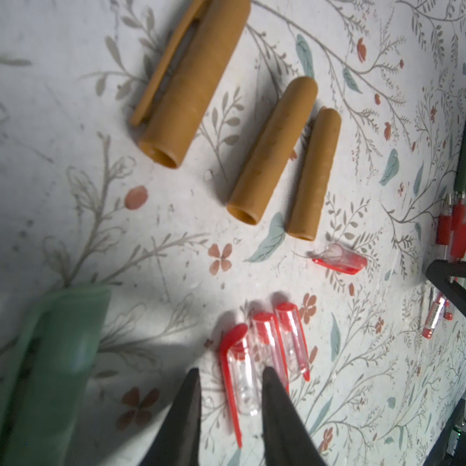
finger-to-pale green cap seen at (59, 362) gap: 6 centimeters.
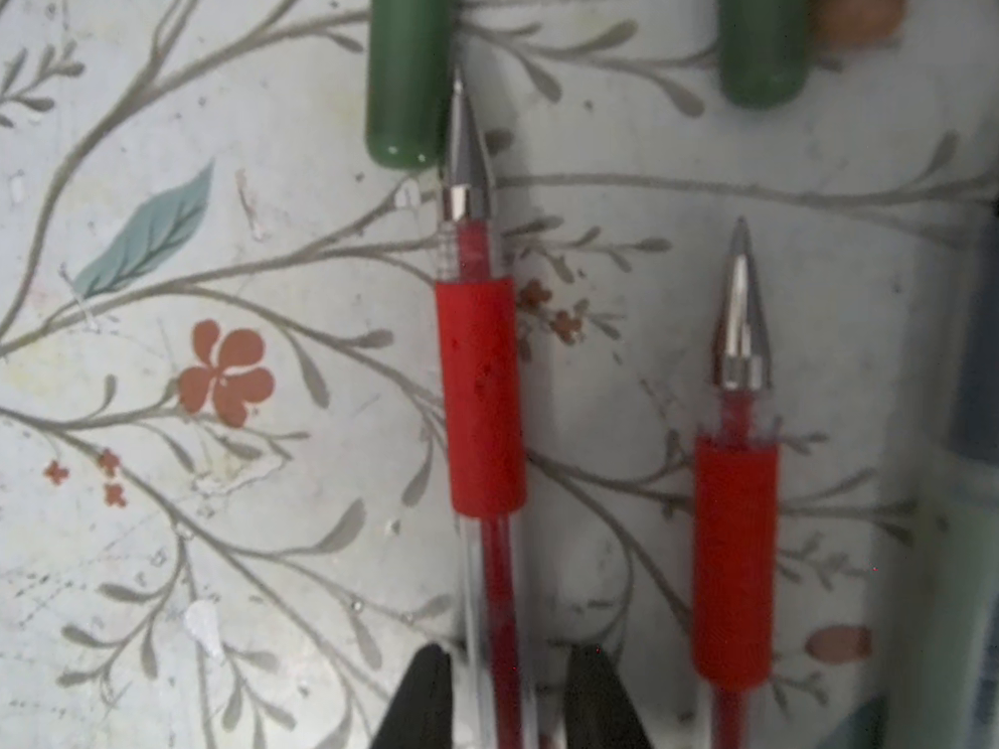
finger-to-uncapped red pens seen at (480, 391) gap: 4 centimeters.
